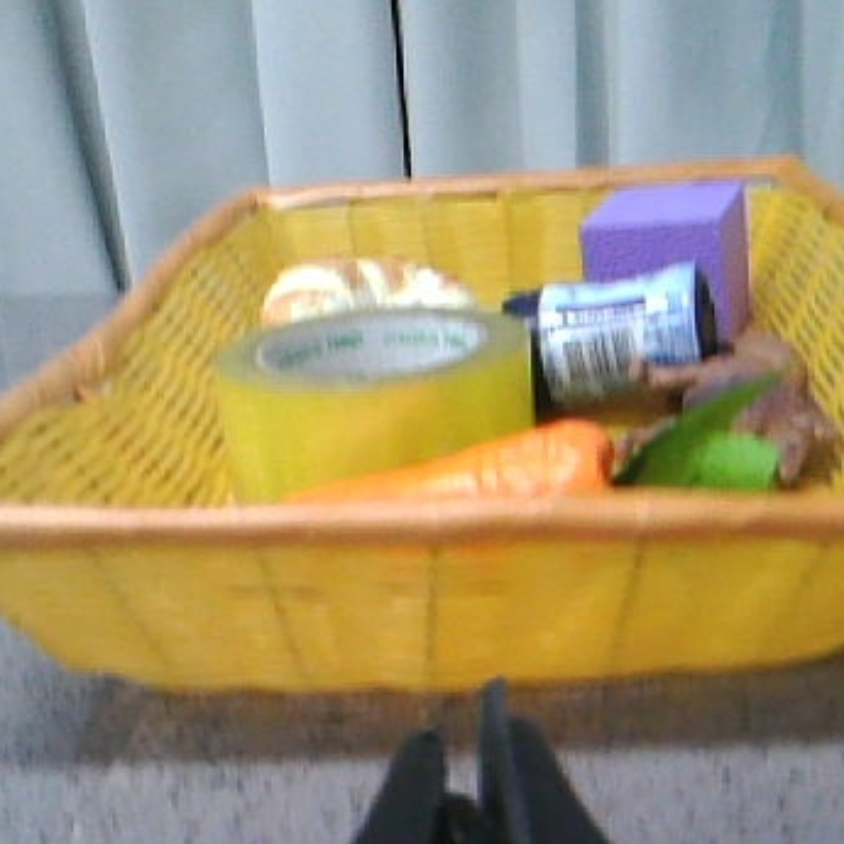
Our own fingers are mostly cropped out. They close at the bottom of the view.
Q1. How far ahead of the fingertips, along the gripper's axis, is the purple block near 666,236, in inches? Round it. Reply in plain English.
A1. Only counting the approach direction, the purple block near 666,236 is forward of the fingertip plane by 16 inches.

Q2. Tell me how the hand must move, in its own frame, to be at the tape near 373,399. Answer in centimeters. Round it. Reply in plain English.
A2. In the gripper frame, the offset from the fingertips to the tape near 373,399 is 3 centimeters left, 3 centimeters down and 26 centimeters forward.

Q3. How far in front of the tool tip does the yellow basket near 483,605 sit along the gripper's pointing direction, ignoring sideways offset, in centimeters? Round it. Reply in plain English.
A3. The approach depth from the fingertips to the yellow basket near 483,605 is about 15 centimeters.

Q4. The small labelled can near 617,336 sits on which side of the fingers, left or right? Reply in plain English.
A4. The lateral correction needed for the small labelled can near 617,336 is to the right.

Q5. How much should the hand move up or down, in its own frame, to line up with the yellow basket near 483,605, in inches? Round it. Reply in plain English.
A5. The up/down offset of the yellow basket near 483,605 from the tool axis, in gripper coordinates, is 2 inches down.

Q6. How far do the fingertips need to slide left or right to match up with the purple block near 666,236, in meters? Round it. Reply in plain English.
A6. The left/right displacement of the purple block near 666,236 relative to the tool tip is 0.08 meters right.

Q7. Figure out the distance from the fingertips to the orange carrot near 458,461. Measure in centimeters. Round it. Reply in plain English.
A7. The distance from the fingertips to the orange carrot near 458,461 is 23 centimeters.

